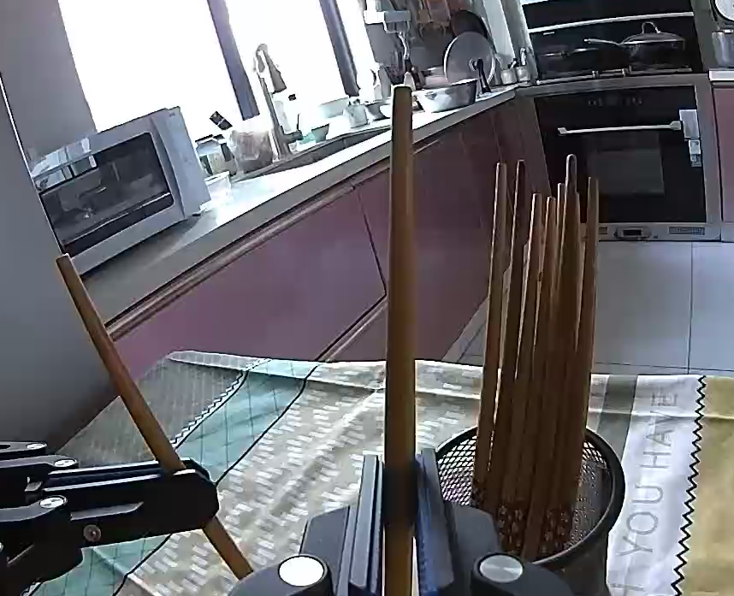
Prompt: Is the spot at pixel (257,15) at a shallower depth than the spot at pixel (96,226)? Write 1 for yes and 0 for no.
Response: 0

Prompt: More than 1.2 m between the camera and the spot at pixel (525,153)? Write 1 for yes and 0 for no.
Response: 1

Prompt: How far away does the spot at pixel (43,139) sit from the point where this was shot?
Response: 1.11 m.

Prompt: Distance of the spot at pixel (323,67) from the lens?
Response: 2.32 m.

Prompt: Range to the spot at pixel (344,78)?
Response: 2.42 m.

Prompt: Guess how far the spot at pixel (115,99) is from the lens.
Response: 1.42 m.

